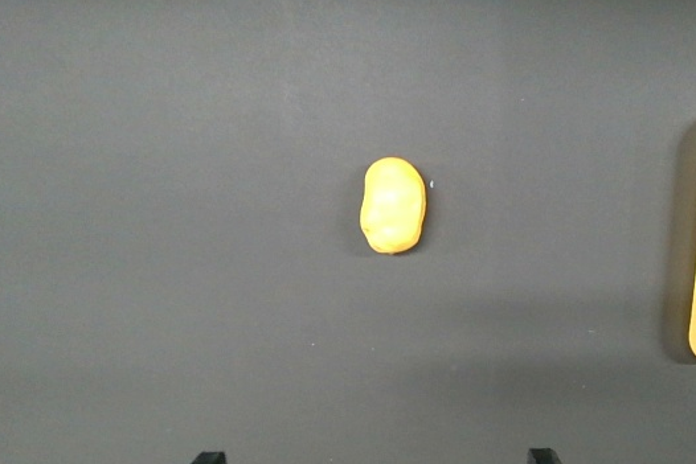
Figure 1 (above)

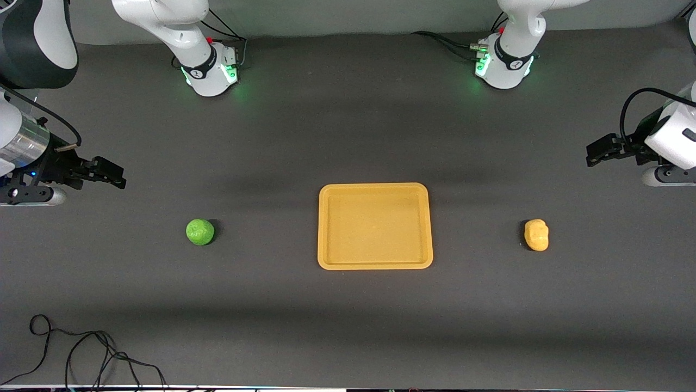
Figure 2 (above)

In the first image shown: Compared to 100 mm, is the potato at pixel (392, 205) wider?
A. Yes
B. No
B

